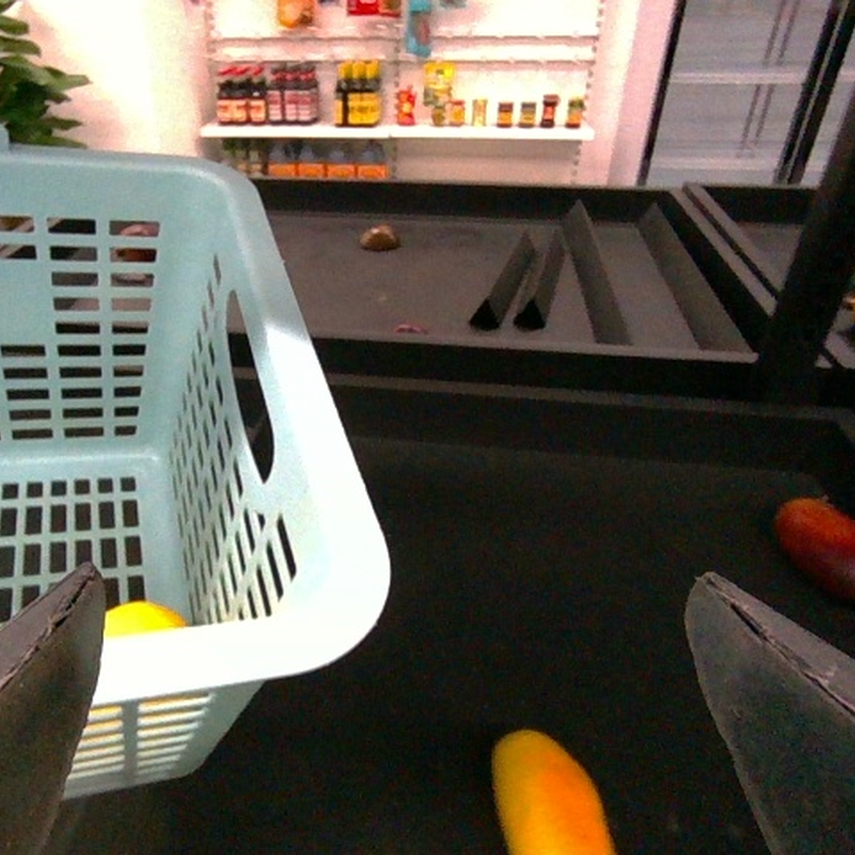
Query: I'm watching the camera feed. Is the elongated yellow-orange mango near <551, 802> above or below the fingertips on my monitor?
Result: Below
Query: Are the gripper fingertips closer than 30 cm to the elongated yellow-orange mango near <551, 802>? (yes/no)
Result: No
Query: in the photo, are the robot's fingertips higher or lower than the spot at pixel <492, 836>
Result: Higher
